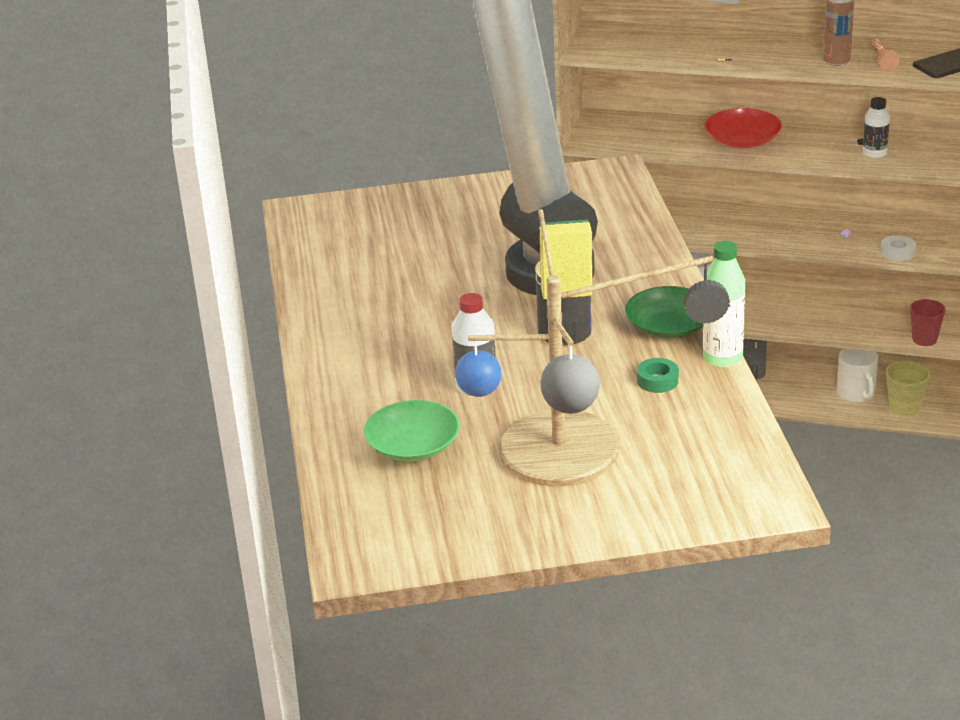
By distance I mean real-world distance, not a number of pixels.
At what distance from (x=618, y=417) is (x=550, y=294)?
0.261 metres

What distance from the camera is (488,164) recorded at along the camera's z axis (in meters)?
4.952

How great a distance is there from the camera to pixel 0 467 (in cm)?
391.5

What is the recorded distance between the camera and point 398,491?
88.87 inches

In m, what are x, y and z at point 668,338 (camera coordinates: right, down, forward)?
(0.256, -0.029, 2.497)

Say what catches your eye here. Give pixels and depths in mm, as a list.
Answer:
- bowl (411, 430): 2356 mm
- ball (570, 384): 2015 mm

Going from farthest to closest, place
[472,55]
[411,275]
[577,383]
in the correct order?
[472,55] > [411,275] > [577,383]

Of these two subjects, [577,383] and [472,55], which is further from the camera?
[472,55]

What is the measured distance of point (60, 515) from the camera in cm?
376.5

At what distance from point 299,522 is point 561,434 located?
1.511 m

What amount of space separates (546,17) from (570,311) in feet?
11.275

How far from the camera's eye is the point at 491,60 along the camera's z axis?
2427mm

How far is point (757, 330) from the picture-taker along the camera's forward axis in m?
3.829

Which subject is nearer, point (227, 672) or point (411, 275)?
point (411, 275)

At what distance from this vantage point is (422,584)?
2.110 meters

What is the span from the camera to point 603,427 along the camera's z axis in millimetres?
2322

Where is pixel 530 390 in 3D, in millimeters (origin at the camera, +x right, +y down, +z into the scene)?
(67, 40, 2424)

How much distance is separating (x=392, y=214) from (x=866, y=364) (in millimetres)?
1504
